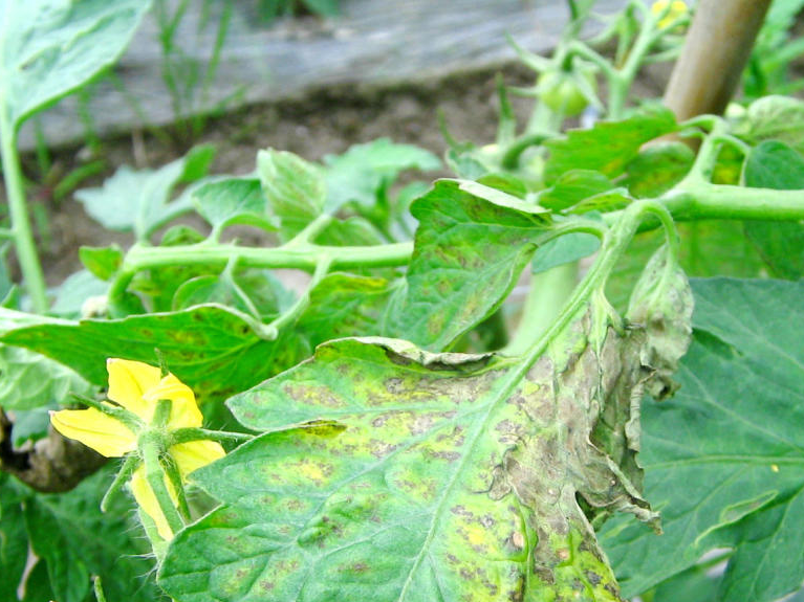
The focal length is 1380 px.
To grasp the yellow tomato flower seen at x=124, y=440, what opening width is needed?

21 mm

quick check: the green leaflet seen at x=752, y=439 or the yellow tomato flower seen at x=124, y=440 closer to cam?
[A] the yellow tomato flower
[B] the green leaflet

[A]

